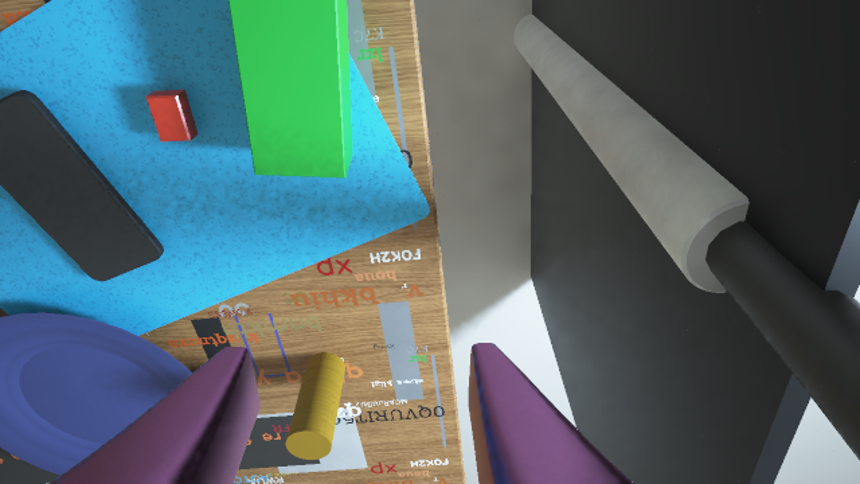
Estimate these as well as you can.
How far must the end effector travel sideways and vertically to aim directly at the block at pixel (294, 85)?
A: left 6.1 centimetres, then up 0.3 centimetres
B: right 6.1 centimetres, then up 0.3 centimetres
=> A
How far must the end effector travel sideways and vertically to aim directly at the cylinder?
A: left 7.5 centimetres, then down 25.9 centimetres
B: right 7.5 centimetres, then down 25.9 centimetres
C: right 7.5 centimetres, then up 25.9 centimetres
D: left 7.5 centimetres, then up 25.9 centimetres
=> A
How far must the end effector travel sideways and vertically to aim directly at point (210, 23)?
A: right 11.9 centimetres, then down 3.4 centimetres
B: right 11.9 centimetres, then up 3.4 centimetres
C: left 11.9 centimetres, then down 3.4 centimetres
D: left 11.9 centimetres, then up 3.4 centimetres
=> D
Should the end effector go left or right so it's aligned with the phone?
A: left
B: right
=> A
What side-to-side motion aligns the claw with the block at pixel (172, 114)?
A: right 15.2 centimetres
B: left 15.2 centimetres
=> B
